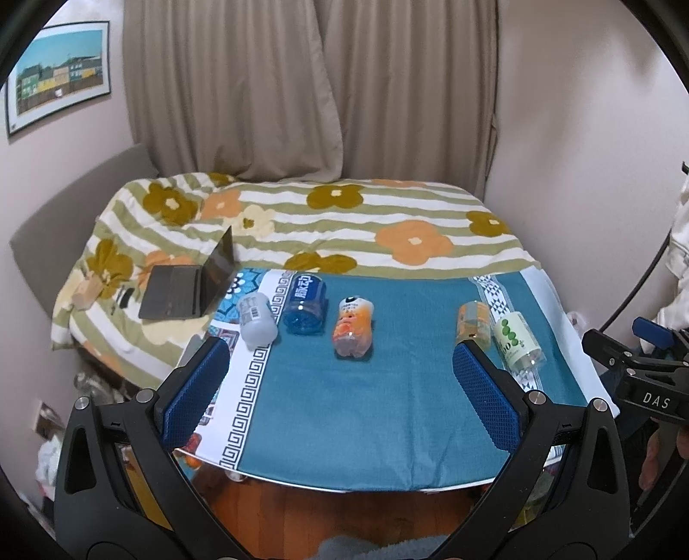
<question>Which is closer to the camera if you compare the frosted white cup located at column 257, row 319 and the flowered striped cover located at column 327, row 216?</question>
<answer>The frosted white cup</answer>
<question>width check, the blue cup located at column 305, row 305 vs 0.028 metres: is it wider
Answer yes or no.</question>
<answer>Yes</answer>
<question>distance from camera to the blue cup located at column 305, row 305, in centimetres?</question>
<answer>40.3 centimetres</answer>
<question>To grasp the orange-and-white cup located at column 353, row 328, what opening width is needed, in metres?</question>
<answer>0.054 metres</answer>
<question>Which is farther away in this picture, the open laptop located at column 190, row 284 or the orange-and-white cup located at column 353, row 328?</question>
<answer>The open laptop</answer>
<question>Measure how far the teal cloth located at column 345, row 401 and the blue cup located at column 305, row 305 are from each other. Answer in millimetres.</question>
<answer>157 millimetres</answer>
